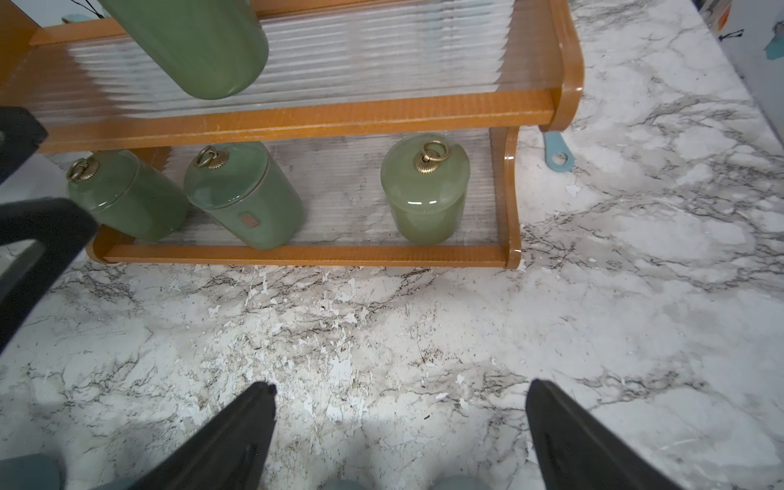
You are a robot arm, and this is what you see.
> the 3d offset from hand to the jar at pixel (238, 184) in hand frame
(A) 136mm right; 24mm up; 169mm forward
(B) 136mm left; 24mm up; 169mm forward
(C) 136mm right; 24mm down; 169mm forward
(D) 136mm left; 24mm down; 169mm forward
B
